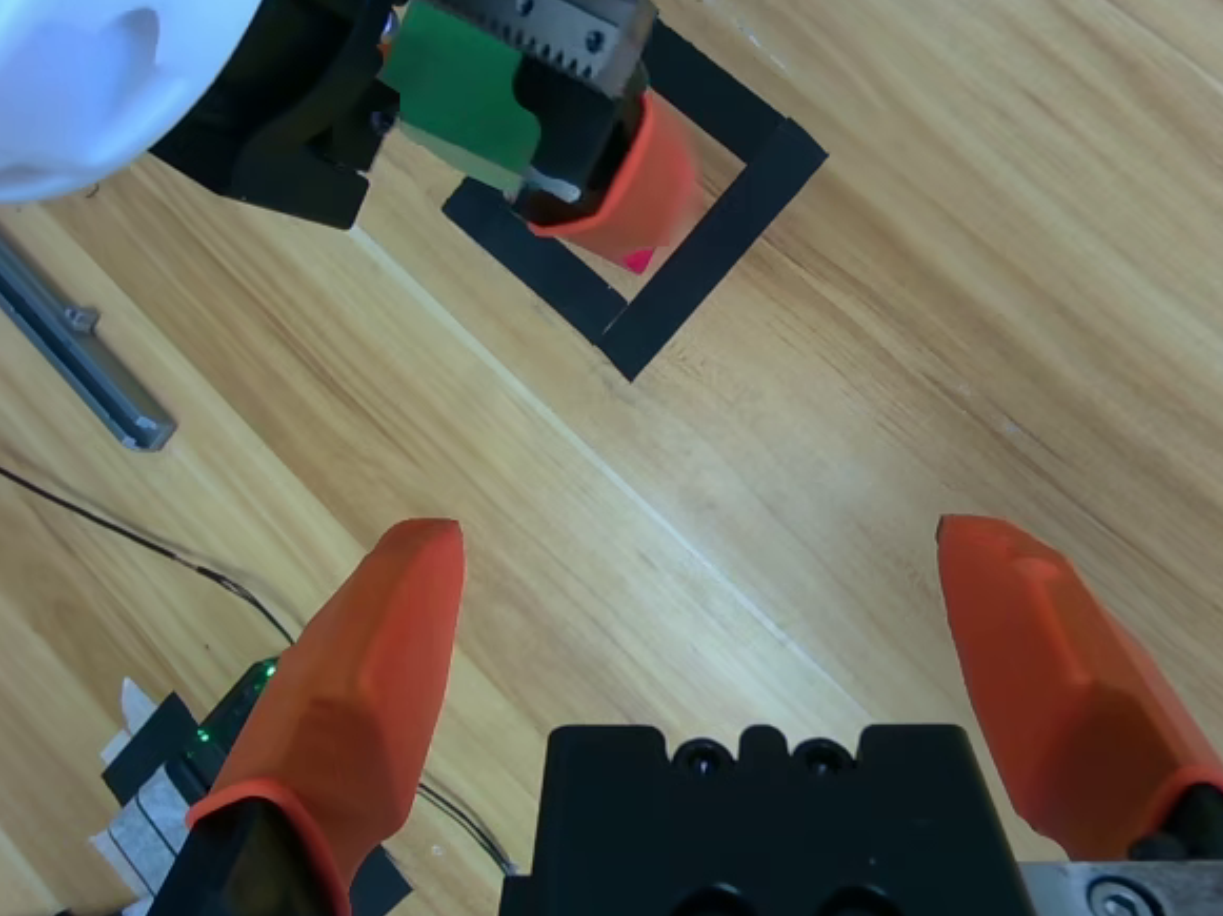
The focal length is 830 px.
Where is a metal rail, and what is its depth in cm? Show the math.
Location: (78, 344)
Endpoints: (51, 363), (98, 321)
Apparent span = sqrt((98 - 51)**2 + (363 - 321)**2) = 63 px
Real span ~ 2.6 cm
Depth = focal length * real span / apparent span = 830 * 2.6 / 63 = 34.3 cm
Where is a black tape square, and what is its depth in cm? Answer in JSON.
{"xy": [714, 241], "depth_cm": 28.7}
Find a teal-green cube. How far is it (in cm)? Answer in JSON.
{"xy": [466, 87], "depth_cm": 13.2}
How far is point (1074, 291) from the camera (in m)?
0.260
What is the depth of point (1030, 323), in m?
0.263
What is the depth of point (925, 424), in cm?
27.1
